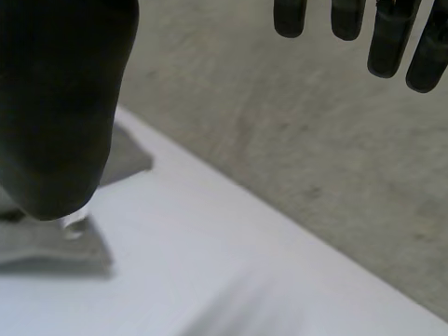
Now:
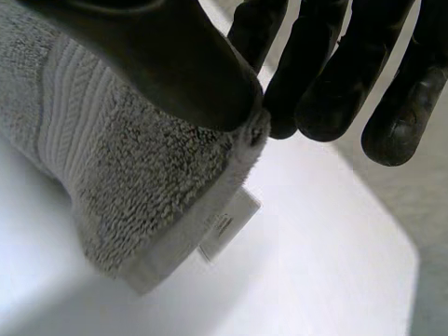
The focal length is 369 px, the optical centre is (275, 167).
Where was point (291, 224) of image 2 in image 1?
out of view
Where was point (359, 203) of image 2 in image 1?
[427, 334]
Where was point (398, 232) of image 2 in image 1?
out of view
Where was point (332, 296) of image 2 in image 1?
out of view
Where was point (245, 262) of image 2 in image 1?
out of view
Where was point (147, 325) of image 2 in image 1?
out of view
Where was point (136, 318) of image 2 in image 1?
out of view
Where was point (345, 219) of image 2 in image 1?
out of view
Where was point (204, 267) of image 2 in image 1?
out of view
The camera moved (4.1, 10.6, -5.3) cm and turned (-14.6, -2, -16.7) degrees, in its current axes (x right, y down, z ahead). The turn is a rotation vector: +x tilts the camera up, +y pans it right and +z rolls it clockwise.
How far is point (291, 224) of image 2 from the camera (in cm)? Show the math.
In image 1: out of view, so can't triangulate
Estimated depth ≈ 46.5 cm
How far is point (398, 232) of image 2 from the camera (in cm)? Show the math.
In image 1: out of view, so can't triangulate
Estimated depth ≈ 72.7 cm
